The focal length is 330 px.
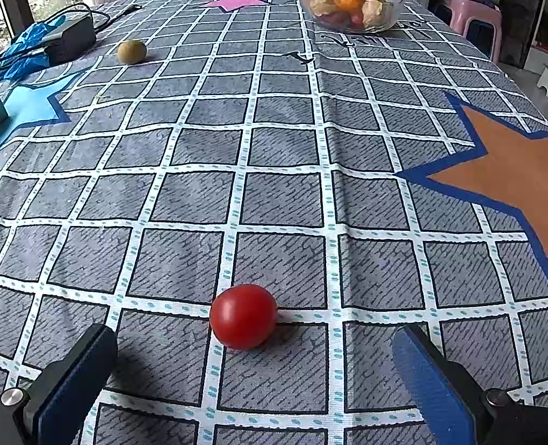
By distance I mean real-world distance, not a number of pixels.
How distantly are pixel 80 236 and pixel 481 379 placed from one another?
0.189 metres

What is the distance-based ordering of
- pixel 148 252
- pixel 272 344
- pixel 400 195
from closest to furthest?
pixel 272 344 → pixel 148 252 → pixel 400 195

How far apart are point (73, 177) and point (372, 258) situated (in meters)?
0.169

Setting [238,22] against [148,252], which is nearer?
[148,252]

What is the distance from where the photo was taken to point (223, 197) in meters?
0.157

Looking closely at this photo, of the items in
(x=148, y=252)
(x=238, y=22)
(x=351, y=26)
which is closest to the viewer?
(x=148, y=252)

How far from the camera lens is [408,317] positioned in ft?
0.390

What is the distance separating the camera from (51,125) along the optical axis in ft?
0.683

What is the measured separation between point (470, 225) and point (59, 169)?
9.44 inches

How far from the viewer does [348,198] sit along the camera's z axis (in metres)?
0.156

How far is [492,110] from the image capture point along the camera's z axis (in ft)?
0.702

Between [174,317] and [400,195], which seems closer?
[174,317]

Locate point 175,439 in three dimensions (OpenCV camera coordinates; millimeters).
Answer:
(-32, 72, 90)

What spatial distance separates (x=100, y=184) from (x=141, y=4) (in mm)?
482

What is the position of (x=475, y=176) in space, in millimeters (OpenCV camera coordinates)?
(120, -27, 169)

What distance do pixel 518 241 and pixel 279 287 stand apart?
12.8 cm

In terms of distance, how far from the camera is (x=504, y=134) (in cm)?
19.5

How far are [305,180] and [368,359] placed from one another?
0.091 meters

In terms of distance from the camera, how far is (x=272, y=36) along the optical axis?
298 mm

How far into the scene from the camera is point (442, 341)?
11.2 cm

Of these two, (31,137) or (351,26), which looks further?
(351,26)

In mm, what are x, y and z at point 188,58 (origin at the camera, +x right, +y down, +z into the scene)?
(-75, -149, 268)

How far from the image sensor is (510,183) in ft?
0.540
